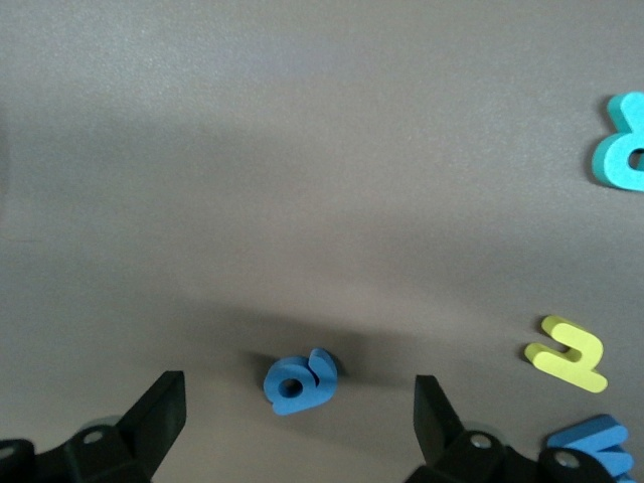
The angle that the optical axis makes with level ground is 77 degrees.
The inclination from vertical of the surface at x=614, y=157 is 88 degrees.
